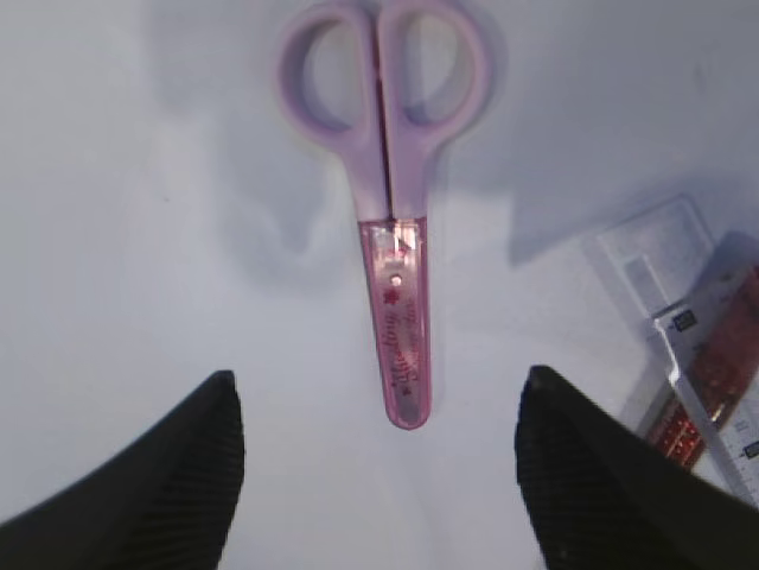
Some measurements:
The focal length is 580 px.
Image-space vertical direction of the red glue pen located at (681, 436) relative to the scissors located at (388, 191): up or down?
down
Is the gripper horizontally offset to the right of the red glue pen located at (681, 436)? True or false?
false
vertically in the picture, does the ruler located at (688, 327) go down or up to reach the scissors located at (388, 191)?
up
So in this shot, is the red glue pen located at (681, 436) right or left of the scissors located at (388, 191)?
right
With the scissors located at (388, 191) as the goal, is the required motion of the ruler located at (688, 327) to the left or to the right in the image?
left
